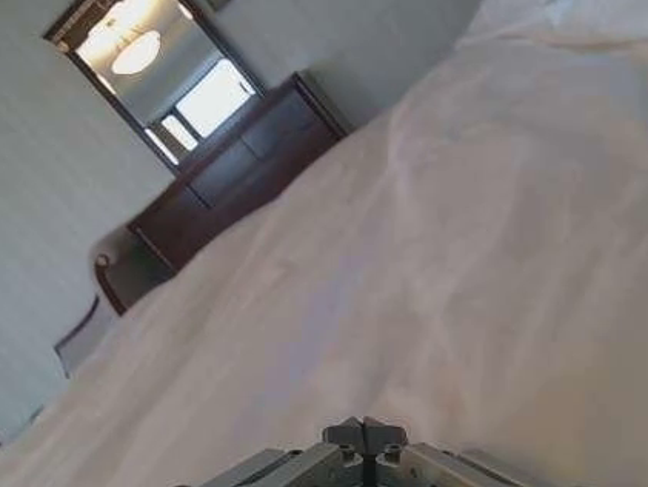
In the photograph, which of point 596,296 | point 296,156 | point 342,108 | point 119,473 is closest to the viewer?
point 596,296

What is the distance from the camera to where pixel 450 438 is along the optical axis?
8.54 inches

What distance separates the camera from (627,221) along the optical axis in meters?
0.24

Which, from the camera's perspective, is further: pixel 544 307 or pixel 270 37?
pixel 270 37

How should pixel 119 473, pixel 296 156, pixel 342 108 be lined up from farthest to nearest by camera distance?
pixel 342 108 → pixel 296 156 → pixel 119 473

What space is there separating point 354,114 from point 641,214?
3.11 metres

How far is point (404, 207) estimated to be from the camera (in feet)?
1.63

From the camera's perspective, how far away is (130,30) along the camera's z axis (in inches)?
126.00

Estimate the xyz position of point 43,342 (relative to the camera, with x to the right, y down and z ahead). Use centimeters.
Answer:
(-176.1, 62.7, 375.8)

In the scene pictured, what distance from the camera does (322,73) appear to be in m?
3.23

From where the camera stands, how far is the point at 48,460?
2.239 ft

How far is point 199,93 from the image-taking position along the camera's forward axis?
3274mm

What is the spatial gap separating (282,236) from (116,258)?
2240 millimetres

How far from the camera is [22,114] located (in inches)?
132.39

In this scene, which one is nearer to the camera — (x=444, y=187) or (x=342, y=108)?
(x=444, y=187)

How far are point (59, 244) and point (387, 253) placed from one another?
350.9 centimetres

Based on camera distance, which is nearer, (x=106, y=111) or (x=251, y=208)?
(x=251, y=208)

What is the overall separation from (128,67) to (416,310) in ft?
10.67

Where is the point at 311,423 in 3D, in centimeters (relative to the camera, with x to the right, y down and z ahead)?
(-0.7, 9.9, 32.4)

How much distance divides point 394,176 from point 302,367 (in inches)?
10.33

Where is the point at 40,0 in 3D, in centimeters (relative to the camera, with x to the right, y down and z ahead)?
(-144.2, -123.0, 319.2)

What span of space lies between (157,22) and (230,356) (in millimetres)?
3053

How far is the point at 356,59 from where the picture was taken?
320.2cm
